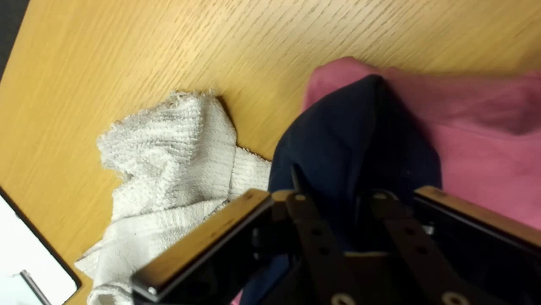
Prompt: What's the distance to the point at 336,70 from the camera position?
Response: About 7.6 inches.

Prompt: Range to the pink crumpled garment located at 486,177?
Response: About 7.1 inches.

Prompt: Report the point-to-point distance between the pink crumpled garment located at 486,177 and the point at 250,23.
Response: About 7.0 inches.

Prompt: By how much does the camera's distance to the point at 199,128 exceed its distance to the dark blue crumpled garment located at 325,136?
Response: About 2.8 inches.

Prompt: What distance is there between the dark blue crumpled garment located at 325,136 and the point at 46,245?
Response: About 15.7 inches.

